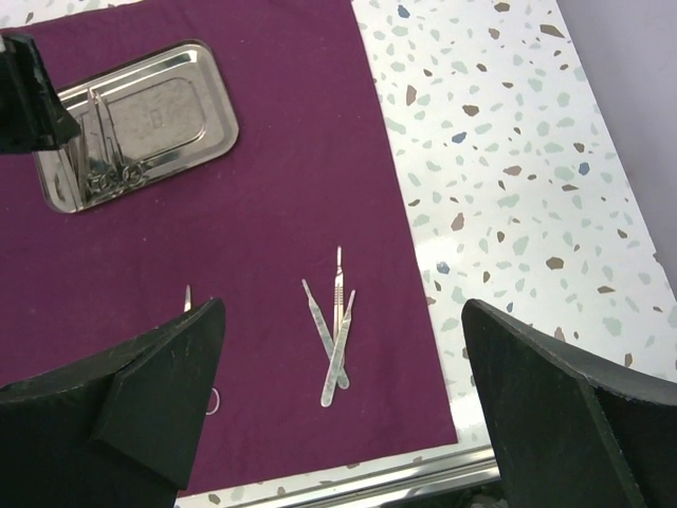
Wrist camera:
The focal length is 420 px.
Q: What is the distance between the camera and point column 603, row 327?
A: Around 43.8cm.
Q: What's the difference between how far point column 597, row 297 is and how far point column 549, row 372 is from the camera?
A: Around 35.7cm.
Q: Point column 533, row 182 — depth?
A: Around 47.2cm.
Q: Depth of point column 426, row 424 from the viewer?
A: Around 42.7cm.
